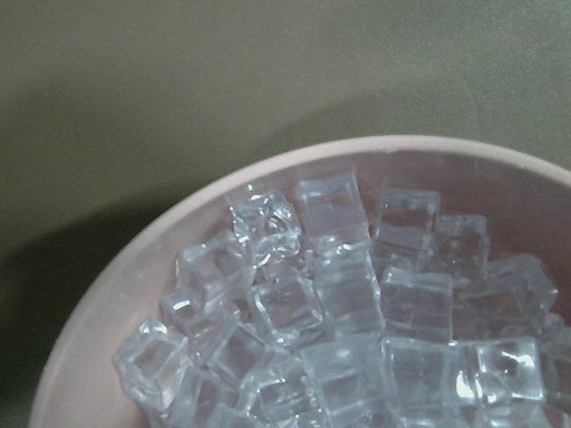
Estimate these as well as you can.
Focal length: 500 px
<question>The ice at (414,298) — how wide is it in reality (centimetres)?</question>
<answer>2.4</answer>
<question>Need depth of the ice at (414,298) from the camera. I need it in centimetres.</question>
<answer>17.7</answer>
